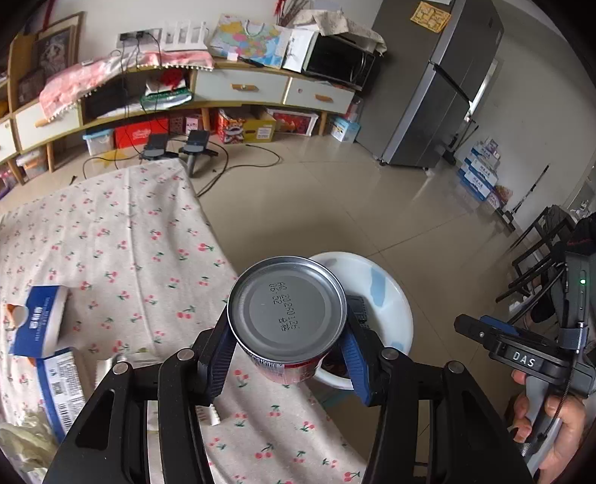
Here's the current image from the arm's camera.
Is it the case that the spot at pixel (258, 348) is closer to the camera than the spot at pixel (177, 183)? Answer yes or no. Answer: yes
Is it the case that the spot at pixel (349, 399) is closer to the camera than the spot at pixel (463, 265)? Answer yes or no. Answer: yes
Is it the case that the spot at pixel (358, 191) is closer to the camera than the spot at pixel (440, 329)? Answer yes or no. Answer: no
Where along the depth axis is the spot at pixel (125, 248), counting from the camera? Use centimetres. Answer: around 21.8 centimeters
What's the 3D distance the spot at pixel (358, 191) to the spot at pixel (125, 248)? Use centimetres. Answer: around 108.1 centimeters
